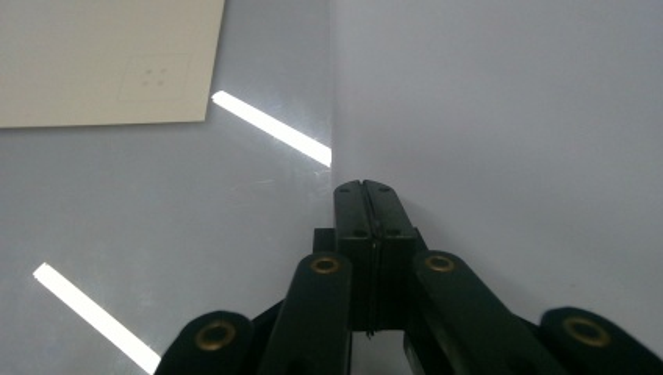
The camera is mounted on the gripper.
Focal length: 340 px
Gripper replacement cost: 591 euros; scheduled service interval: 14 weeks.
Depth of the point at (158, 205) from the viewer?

Approximately 14.2 cm

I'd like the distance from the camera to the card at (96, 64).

Approximately 16.9 cm

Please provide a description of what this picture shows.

The picture shows a dark two-jawed gripper over a plain grey surface, with a flat cream-coloured panel at the upper left and bright white streaks on the left side.

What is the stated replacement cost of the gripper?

The stated replacement cost of the gripper is 591 euros.

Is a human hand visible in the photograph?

No, none is visible.

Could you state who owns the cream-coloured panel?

The ownership of the panel cannot be determined from the photograph.

